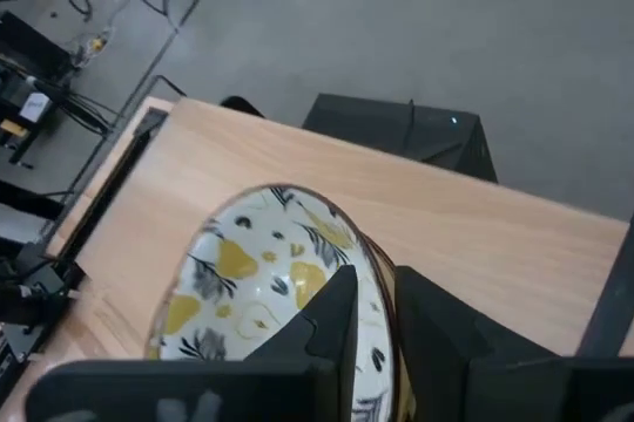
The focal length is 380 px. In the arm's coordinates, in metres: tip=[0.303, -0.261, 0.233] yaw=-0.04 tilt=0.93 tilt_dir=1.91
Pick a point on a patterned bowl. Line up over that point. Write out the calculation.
Patterned bowl: at (215, 306)
Going straight down, the gripper lands at: (447, 332)
Gap right in the image ≈ -0.091 m
Gap up in the image ≈ 0.008 m
Image right, in the arm's axes = (cos(yaw), sin(yaw)) = (cos(-0.04), sin(-0.04)) = (0.999, -0.040)
Image up, in the arm's axes = (-sin(yaw), cos(yaw)) = (0.040, 0.999)
Move = gap right × image right + gap up × image up = -0.091 × (0.999, -0.040) + 0.008 × (0.040, 0.999) = (-0.091, 0.012) m
Target = tip + move = (0.303, -0.261) + (-0.091, 0.012) = (0.212, -0.249) m
Length of the move = √((-0.091)² + 0.012²) = 0.092 m
Lined up before the move (within 0.02 m)? 0.092 ≥ 0.02, so no
